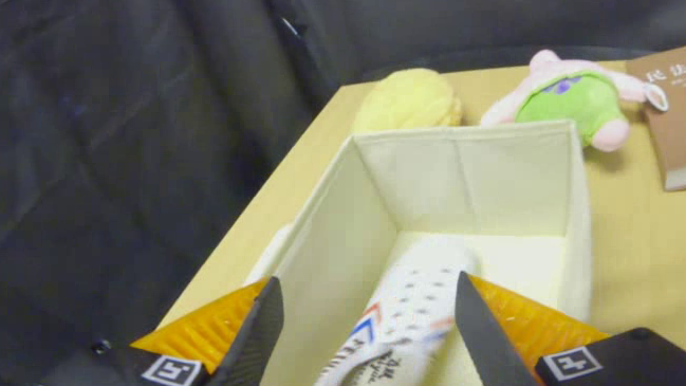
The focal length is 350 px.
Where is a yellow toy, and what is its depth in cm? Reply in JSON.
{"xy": [411, 102], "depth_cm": 45.6}
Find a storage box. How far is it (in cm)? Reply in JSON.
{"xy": [482, 183], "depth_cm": 28.6}
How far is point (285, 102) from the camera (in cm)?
85.6
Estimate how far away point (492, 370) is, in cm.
8.8
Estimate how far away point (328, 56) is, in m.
0.878
